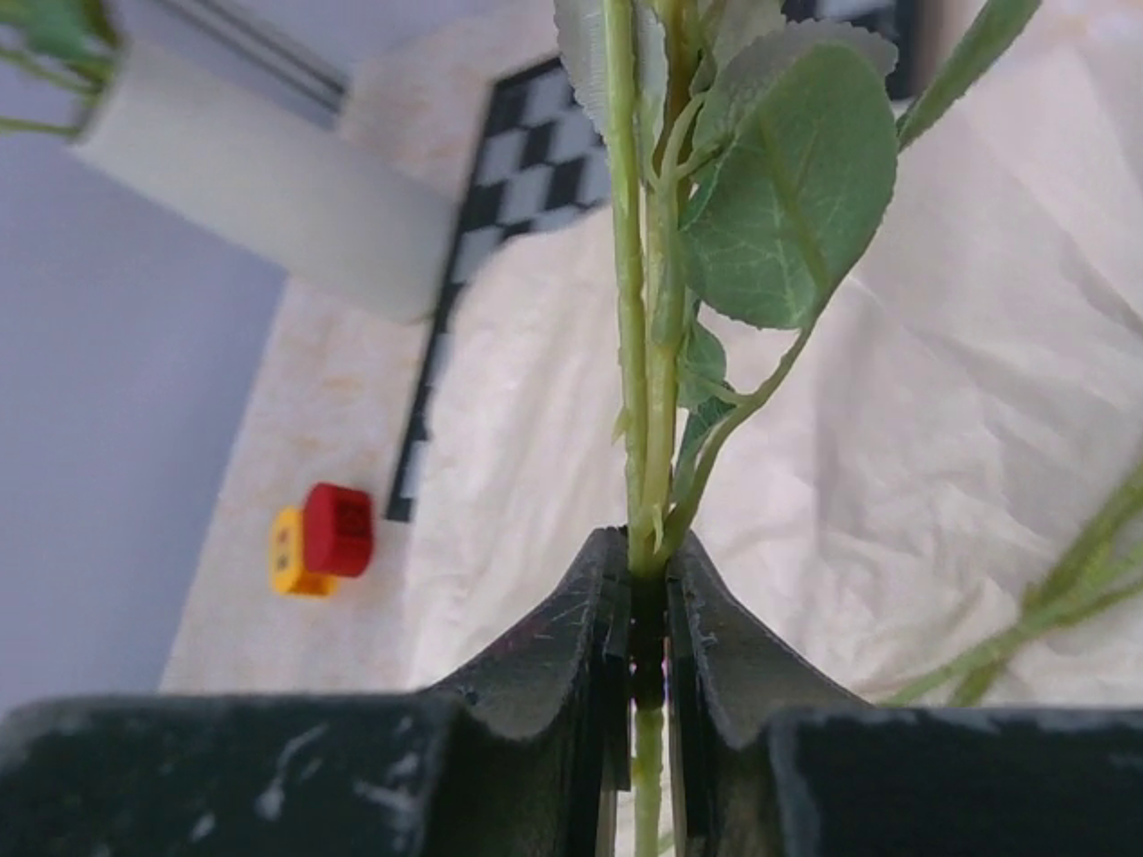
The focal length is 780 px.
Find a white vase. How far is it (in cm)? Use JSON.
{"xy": [188, 139], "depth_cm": 41.3}
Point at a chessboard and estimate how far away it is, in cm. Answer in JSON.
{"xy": [538, 181], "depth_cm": 48.5}
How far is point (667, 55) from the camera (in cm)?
9.5
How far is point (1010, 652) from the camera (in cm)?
26.2
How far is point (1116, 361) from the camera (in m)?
0.269
